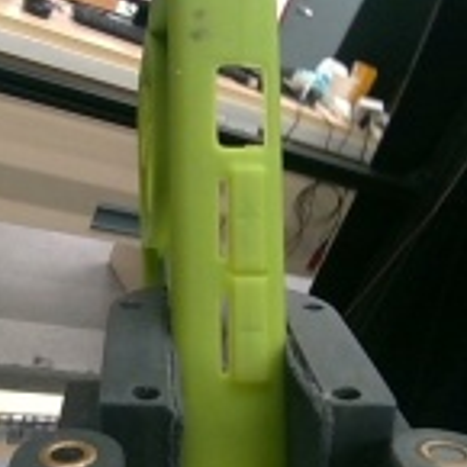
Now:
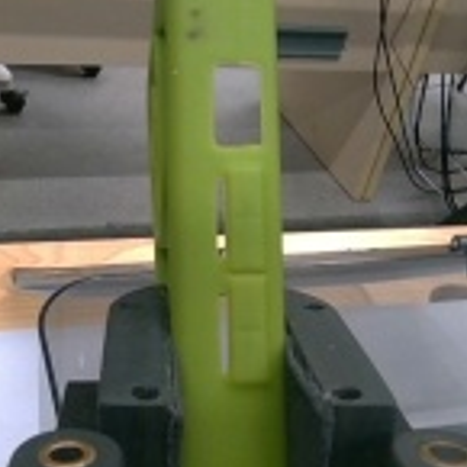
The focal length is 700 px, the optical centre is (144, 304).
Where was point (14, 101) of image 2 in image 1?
out of view
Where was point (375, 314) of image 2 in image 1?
out of view
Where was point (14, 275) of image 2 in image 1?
out of view
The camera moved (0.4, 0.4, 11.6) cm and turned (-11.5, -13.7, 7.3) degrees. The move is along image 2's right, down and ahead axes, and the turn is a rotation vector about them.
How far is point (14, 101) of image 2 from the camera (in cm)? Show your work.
Match in image 1: out of view, so can't triangulate
Depth: about 185.3 cm
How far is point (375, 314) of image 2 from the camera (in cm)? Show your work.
Match in image 1: out of view, so can't triangulate
Depth: about 25.7 cm
